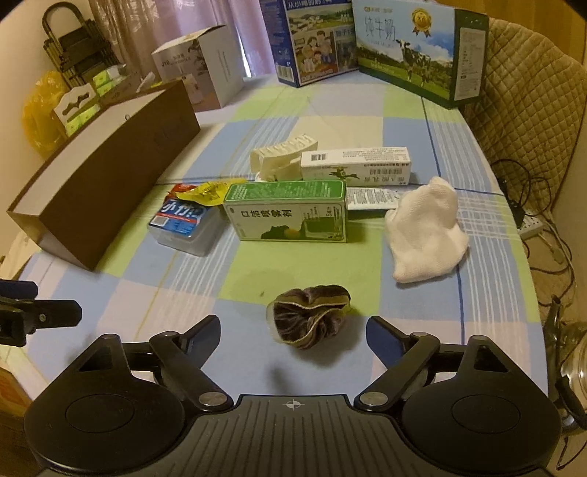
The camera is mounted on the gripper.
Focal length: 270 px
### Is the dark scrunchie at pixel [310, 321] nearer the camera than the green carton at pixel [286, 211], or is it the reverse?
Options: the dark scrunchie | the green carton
the dark scrunchie

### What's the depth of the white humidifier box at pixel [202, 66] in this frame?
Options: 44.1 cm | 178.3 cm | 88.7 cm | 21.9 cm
44.1 cm

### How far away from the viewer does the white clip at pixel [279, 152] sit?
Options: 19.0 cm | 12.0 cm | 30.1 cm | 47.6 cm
30.1 cm

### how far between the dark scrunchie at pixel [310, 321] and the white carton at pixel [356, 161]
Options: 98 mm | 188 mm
188 mm

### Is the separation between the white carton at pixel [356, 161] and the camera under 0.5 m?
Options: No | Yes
Yes

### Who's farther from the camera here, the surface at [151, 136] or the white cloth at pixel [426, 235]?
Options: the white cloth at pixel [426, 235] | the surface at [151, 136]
the surface at [151, 136]

